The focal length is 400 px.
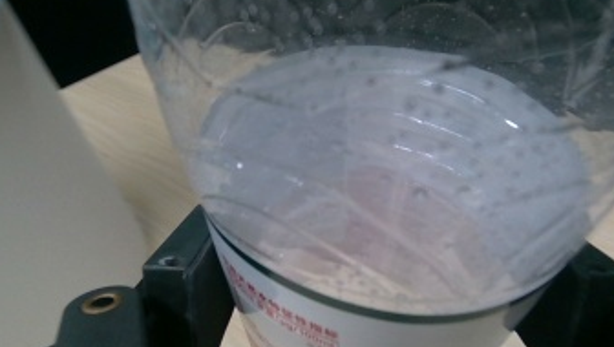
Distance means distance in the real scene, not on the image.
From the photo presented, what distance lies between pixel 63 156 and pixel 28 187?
2.5 centimetres

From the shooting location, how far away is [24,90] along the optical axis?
210 mm

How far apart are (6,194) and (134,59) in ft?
1.554

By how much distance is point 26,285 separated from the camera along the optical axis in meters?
0.217

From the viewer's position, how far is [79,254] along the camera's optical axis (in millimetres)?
239

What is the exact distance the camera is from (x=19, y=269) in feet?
0.696

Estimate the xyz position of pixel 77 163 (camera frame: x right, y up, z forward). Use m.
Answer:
(-0.134, 0.006, 0.238)

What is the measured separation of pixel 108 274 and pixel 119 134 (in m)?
0.241

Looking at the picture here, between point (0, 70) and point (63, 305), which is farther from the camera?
point (63, 305)

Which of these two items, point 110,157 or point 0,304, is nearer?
point 0,304

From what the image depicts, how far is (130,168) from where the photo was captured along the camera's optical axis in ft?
1.307

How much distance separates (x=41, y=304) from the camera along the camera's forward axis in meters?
0.225

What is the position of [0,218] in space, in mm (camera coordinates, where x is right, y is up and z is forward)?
(-152, -22, 202)

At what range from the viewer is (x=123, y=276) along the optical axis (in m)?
0.266

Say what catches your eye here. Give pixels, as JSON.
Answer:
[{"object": "bottle", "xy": [395, 181]}]

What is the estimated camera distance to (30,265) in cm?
21.6

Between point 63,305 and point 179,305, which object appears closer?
point 179,305

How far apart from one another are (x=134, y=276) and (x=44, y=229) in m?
0.072
